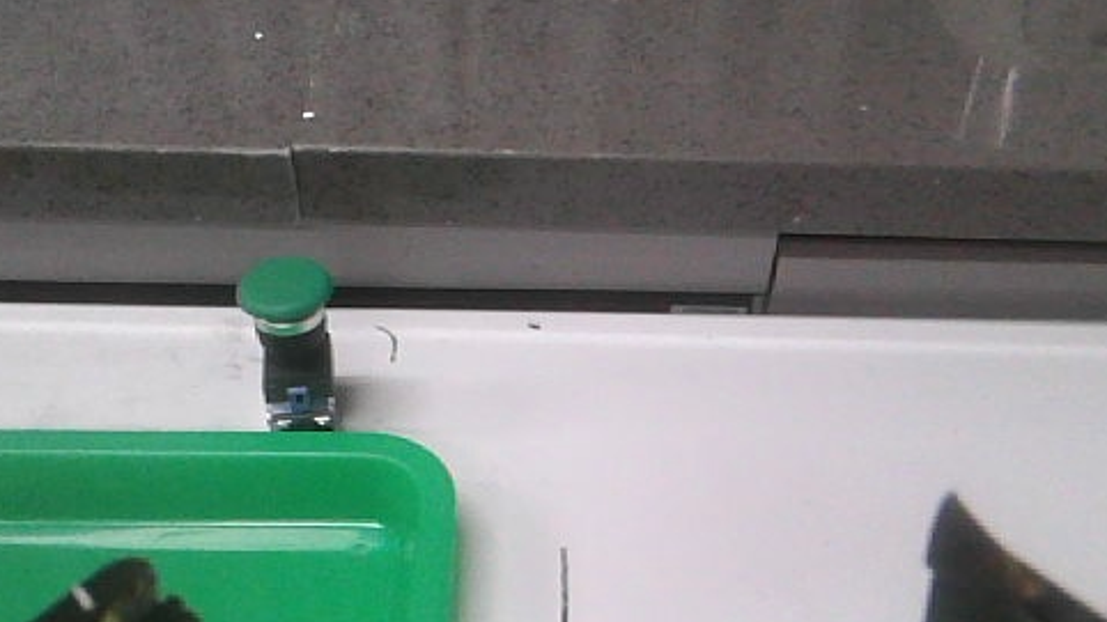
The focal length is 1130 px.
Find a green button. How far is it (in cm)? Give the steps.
Pixel: (283, 290)
Endpoints: (237, 290), (331, 290)
Span in pixels = 331 - 237 = 94 px
Physical span ≈ 3.7 cm
Depth = focal length · physical span / span in pixels = 1130 · 3.7 / 94 = 44.5 cm
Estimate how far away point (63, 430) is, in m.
0.50
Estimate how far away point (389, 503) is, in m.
0.45
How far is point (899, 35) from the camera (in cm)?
59.6
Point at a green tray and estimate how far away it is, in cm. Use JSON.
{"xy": [308, 542], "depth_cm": 45.0}
